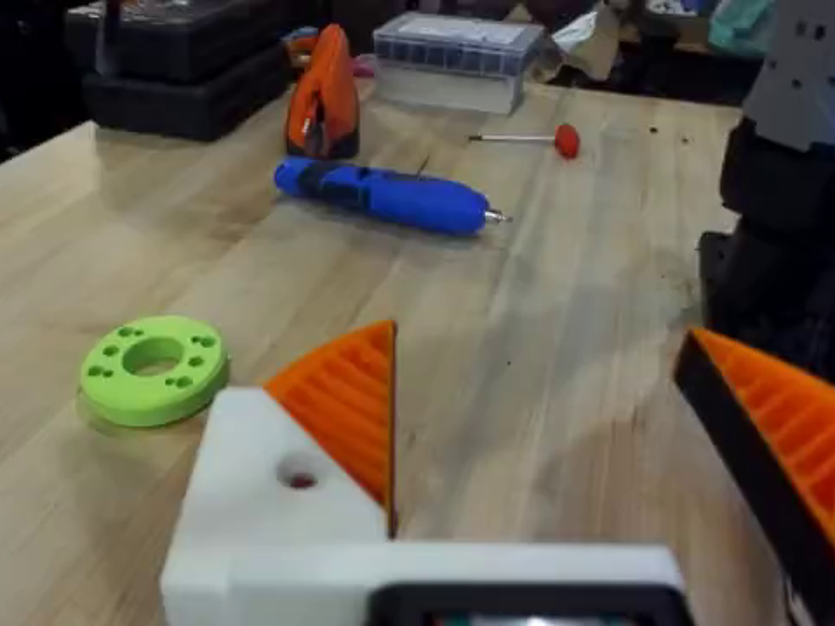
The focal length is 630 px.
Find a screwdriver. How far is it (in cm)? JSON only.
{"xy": [428, 202], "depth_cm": 54.5}
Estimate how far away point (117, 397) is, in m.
0.37
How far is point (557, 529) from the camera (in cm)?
32.9
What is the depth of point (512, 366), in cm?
43.0
